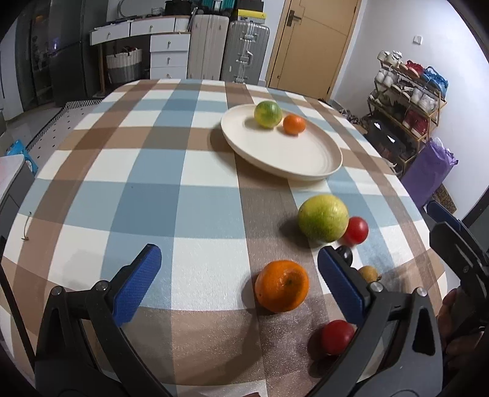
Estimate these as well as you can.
width of the small orange at (294, 124) in scene:
4.8 cm
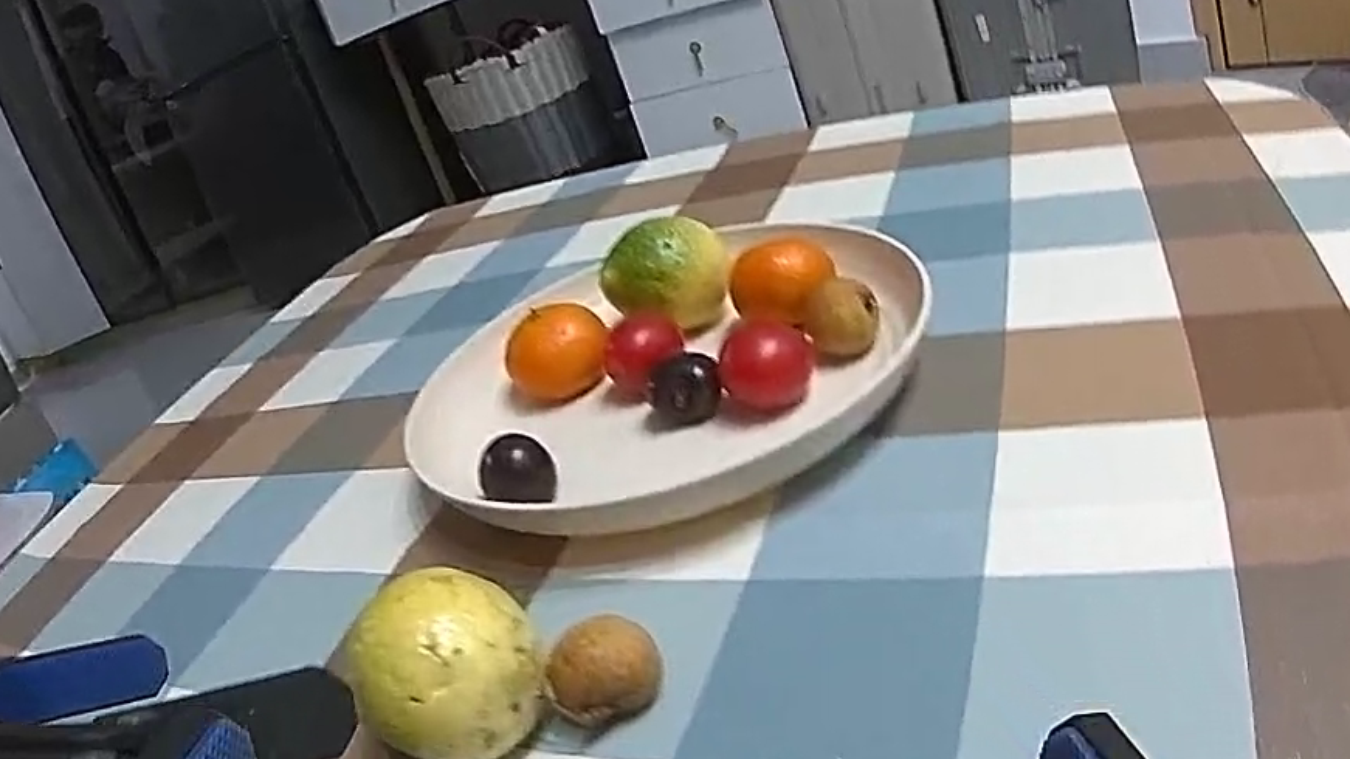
width of the small brown fruit at (603, 666) in scene:
3.0 cm
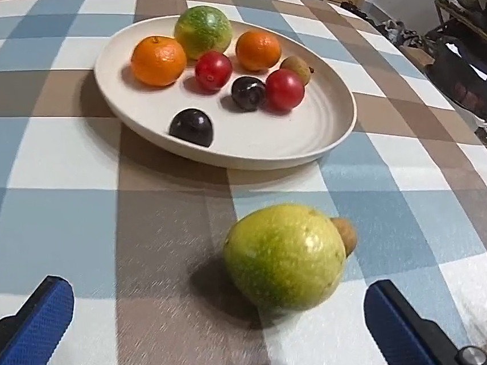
width of the yellow-green fruit at (285, 257) in scene:
5.8 cm
